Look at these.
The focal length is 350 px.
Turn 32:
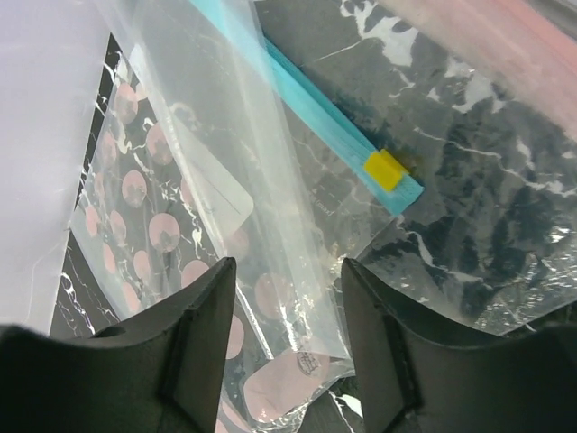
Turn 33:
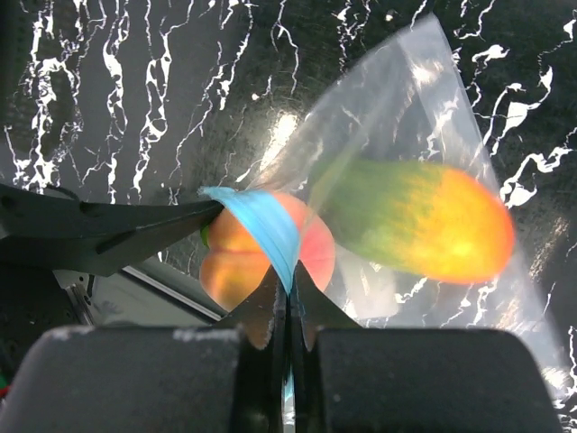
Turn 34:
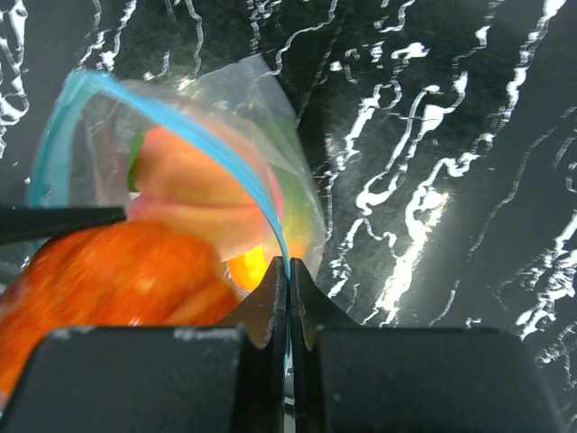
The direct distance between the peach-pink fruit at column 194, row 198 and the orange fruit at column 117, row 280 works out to eight centimetres.
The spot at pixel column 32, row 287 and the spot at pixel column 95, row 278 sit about two centimetres from each other.
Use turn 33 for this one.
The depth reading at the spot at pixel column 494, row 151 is twenty-seven centimetres.
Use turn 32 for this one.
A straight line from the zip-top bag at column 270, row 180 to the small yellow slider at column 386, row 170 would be seven centimetres long.
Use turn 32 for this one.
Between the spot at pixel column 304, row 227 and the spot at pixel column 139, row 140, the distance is fourteen centimetres.
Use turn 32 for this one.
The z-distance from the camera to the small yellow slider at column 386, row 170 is thirteen centimetres.
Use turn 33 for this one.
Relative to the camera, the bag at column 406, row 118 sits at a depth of twenty-nine centimetres.
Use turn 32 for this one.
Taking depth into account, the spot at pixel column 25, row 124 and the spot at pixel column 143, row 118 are nine centimetres apart.
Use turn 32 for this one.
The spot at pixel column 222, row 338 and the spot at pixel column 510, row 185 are eleven centimetres apart.
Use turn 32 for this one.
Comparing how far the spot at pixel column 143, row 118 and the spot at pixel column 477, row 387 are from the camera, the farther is the spot at pixel column 143, row 118.
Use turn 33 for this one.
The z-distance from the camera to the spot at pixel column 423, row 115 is twenty-eight centimetres.
